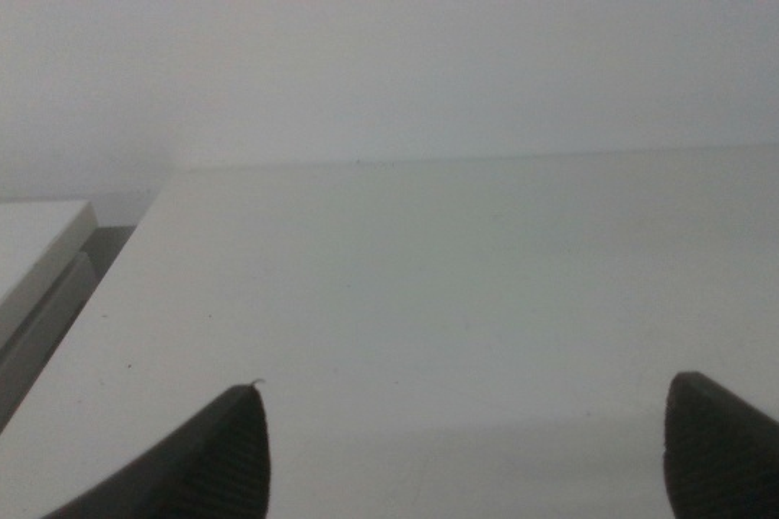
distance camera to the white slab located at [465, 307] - 42.7 centimeters
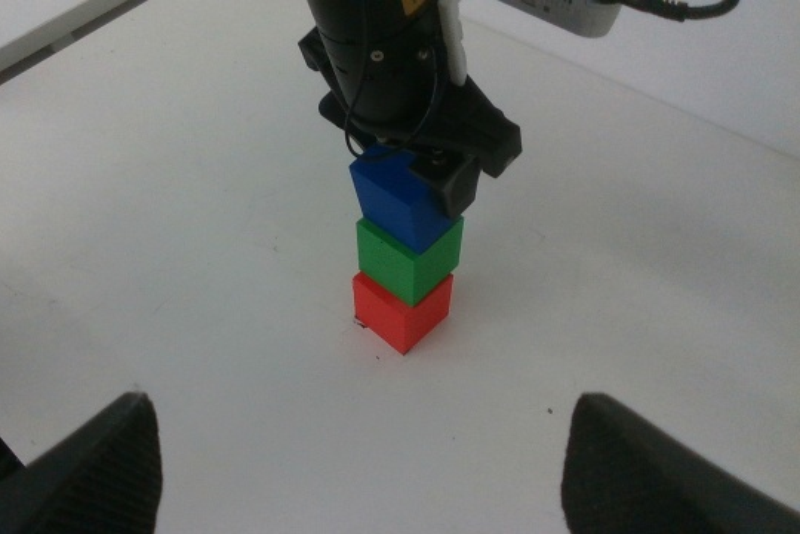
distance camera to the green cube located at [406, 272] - 41.6 centimeters
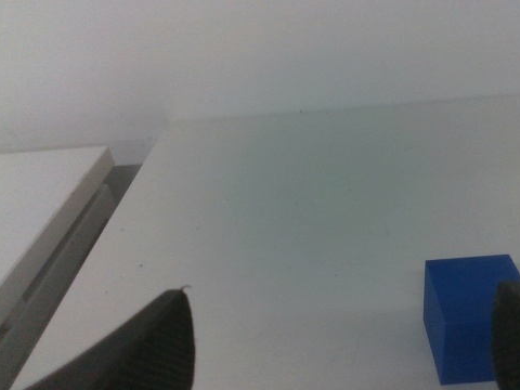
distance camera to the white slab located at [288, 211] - 44.4 centimeters
